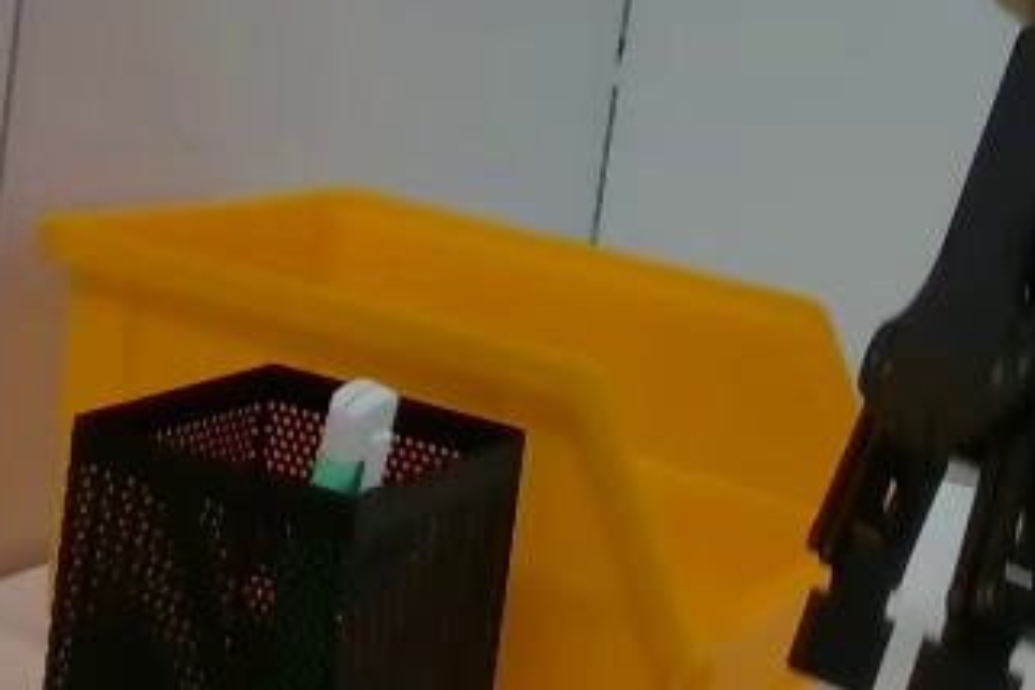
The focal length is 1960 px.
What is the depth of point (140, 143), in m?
0.649
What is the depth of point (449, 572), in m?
0.422
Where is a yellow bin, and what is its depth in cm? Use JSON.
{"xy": [685, 404], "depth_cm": 60.5}
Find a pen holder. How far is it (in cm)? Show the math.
Position in the image: (269, 672)
Opposite edges: (53, 586), (497, 644)
Size in pixels = √((497 - 53)² + (644 - 586)²) = 448 px
True size ≈ 9.8 cm
Depth = focal length × true size / size in pixels = 1960 × 9.8 / 448 = 42.9 cm
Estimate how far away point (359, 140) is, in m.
0.765
